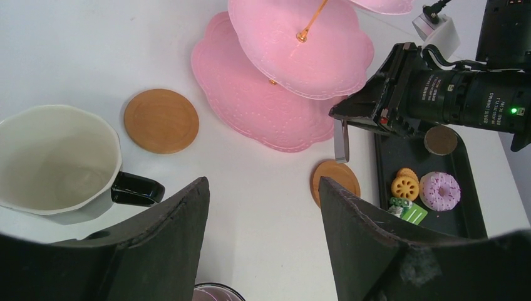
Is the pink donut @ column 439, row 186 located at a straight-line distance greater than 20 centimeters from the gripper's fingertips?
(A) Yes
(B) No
(A) Yes
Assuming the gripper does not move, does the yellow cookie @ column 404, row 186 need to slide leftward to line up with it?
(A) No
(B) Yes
(B) Yes
